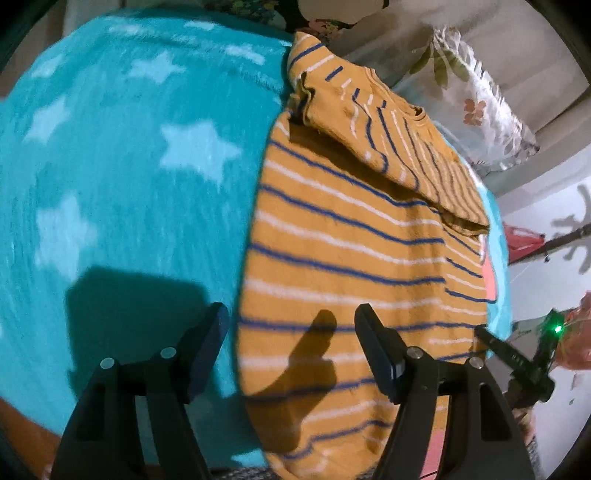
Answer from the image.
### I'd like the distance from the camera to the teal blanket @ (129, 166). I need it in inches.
Around 4.3 in.

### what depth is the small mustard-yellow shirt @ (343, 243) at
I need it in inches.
Around 6.3 in.

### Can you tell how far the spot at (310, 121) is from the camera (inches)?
Around 5.9 in.

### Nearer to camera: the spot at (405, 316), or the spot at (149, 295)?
The spot at (149, 295).

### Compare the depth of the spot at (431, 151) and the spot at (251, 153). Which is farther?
The spot at (431, 151).

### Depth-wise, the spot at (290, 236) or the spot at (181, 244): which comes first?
The spot at (181, 244).

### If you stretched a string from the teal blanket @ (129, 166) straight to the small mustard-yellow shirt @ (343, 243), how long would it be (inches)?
Around 6.1 in.

